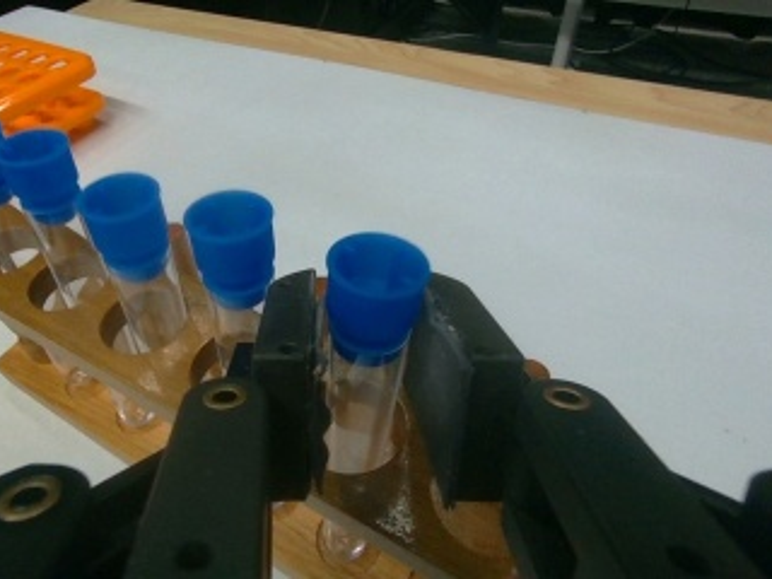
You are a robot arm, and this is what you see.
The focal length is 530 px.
how wide the blue cap near (230,215) is?
Answer: About 0.5 inches.
How long does the blue cap near (230,215) measure from end to end?
Answer: About 0.8 inches.
What is the direct line distance between the test tube near (379,268) and the blue cap near (230,215)?
Answer: About 1.0 inches.
At what distance from the camera does the test tube near (379,268) appear?
Answer: About 3.4 inches.
